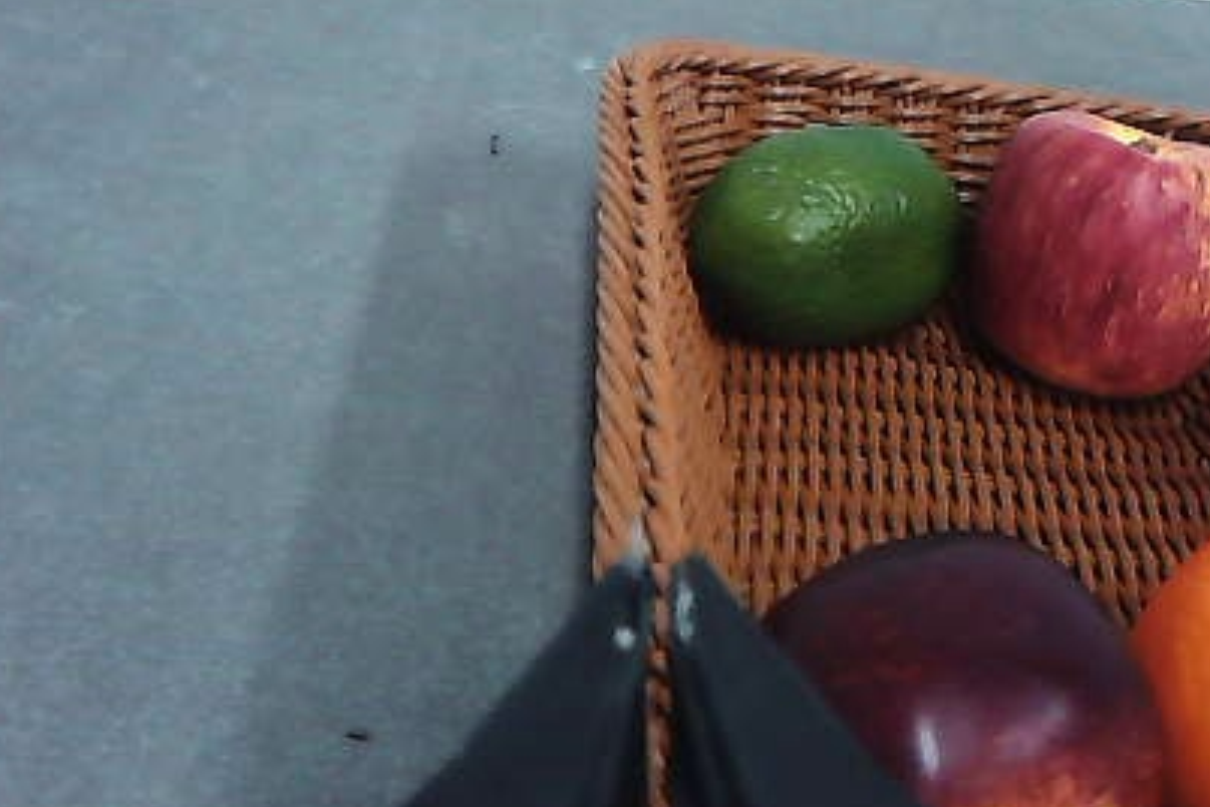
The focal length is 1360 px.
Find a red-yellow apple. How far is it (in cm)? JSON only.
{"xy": [1118, 245], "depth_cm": 33.3}
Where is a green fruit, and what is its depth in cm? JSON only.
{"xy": [829, 227], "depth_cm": 33.7}
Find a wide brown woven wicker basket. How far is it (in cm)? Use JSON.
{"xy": [775, 462], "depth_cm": 32.6}
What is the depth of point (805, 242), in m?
0.336
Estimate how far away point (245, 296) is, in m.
0.371
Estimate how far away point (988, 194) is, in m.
0.362
